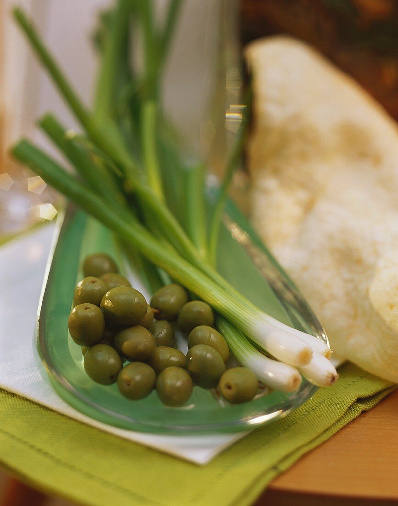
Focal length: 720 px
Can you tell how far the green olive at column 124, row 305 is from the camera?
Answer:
337 mm.
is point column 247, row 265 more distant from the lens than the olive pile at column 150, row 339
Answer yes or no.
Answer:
Yes.
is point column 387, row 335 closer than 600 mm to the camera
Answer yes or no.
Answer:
Yes.
